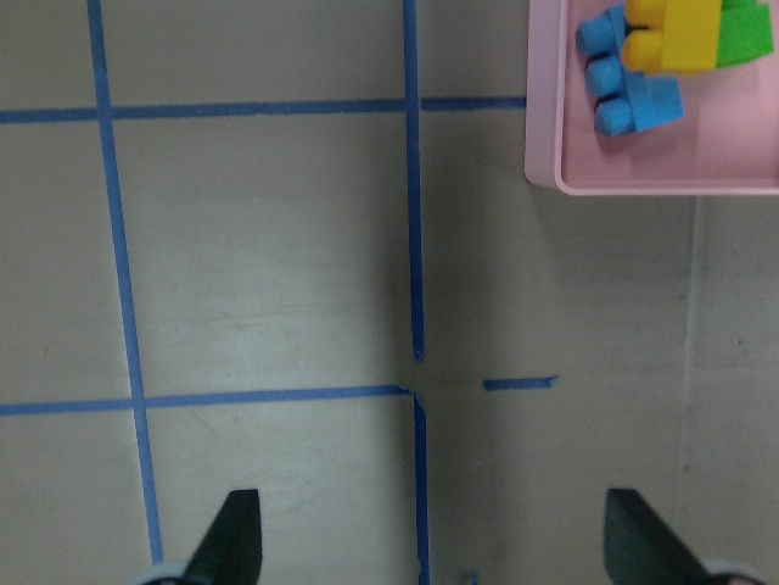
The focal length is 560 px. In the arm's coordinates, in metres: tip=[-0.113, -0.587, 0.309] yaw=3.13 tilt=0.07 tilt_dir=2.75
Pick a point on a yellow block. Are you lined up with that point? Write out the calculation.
Yellow block: at (677, 42)
Spot straight below the gripper: (386, 311)
Gap right in the image ≈ 0.207 m
Gap up in the image ≈ 0.196 m
Image right, in the arm's axes = (cos(yaw), sin(yaw)) = (cos(3.13), sin(3.13)) = (-1.000, 0.012)
Image up, in the arm's axes = (-sin(yaw), cos(yaw)) = (-0.012, -1.000)
Move = gap right × image right + gap up × image up = 0.207 × (-1.000, 0.012) + 0.196 × (-0.012, -1.000) = (-0.209, -0.194) m
Goal = tip + move = (-0.113, -0.587) + (-0.209, -0.194) = (-0.322, -0.781) m
Distance to move = √((-0.209)² + (-0.194)²) = 0.285 m
Lined up (within 0.02 m)? 0.285 ≥ 0.02, so no
